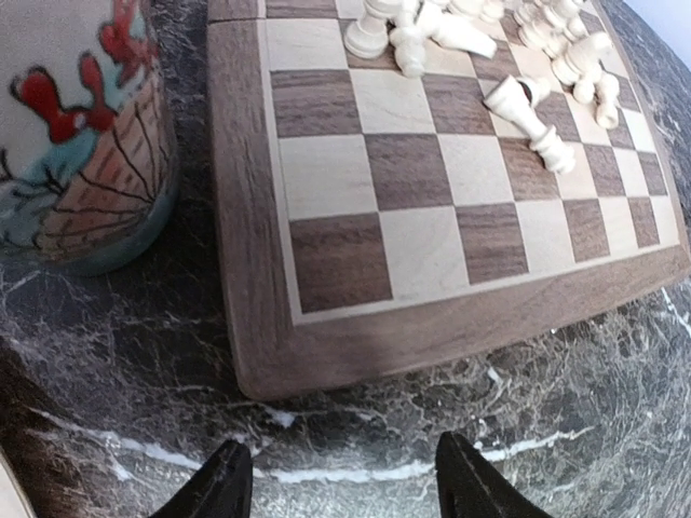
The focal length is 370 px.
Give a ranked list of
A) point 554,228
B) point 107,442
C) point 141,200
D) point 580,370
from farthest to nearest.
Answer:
point 580,370 → point 554,228 → point 107,442 → point 141,200

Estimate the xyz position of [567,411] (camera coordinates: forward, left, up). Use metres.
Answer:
(0.160, -0.123, -0.081)

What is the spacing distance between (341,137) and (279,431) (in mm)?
111

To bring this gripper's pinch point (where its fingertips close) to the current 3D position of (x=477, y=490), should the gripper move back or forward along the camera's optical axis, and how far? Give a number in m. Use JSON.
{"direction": "back", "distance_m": 0.029}

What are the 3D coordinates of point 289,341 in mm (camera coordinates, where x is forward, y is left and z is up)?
(113, 14, -25)

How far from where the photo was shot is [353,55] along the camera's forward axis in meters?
0.133

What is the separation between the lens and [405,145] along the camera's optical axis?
0.430 ft

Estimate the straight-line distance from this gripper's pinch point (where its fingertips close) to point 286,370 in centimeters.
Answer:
3.3

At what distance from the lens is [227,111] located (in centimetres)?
11.9

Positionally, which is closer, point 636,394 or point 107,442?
point 107,442

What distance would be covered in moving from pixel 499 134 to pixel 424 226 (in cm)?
5.9

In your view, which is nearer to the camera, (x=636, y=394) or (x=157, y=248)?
(x=157, y=248)

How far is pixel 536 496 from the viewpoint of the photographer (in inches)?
5.86

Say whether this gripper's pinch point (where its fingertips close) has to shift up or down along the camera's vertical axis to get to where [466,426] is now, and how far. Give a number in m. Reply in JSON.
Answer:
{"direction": "down", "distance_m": 0.020}

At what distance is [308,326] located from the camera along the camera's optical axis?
0.375ft

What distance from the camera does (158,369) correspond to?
0.124 metres

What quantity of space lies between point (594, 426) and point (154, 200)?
242 mm

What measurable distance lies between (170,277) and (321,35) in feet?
0.372

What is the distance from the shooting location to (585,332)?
0.556 ft

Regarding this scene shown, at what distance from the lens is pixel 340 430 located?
135mm

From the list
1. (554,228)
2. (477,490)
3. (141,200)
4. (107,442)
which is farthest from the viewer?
(554,228)

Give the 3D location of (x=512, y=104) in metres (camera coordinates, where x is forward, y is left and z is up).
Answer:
(0.132, -0.073, 0.064)

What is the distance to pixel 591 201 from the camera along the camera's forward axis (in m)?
0.151

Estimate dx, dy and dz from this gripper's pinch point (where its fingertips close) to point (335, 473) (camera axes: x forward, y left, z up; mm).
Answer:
(39, 3, -31)

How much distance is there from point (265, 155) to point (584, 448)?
0.222 meters

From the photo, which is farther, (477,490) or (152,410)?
(152,410)

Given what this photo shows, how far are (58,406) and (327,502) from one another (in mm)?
116
